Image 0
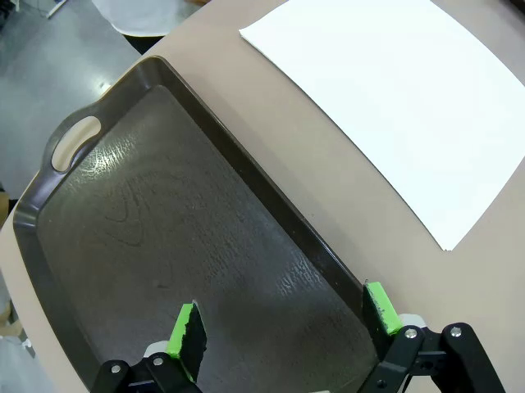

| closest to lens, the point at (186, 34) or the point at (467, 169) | point at (467, 169) |
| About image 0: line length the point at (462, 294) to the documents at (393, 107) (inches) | 7 |
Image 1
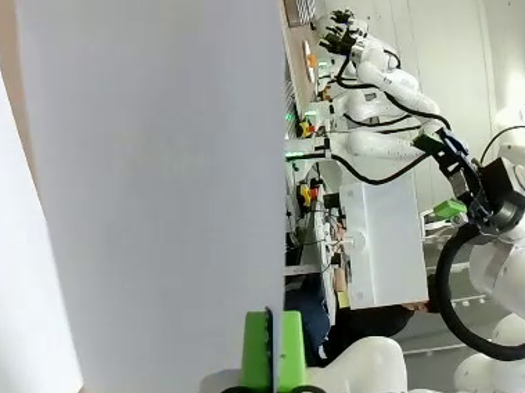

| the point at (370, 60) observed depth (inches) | 86 |
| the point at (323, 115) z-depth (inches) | 115 |
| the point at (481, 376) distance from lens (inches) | 36 |
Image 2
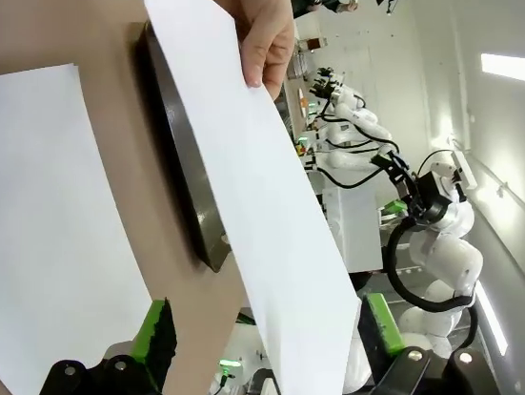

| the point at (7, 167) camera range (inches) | 9 |
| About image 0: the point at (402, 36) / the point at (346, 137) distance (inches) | 5 |
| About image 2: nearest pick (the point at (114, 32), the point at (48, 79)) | point at (48, 79) |
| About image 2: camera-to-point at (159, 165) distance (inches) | 18 |
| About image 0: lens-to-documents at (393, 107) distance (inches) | 10 |
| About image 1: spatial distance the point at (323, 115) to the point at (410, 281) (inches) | 45 |
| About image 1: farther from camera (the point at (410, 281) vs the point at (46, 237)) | point at (410, 281) |
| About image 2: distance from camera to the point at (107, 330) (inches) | 12 |
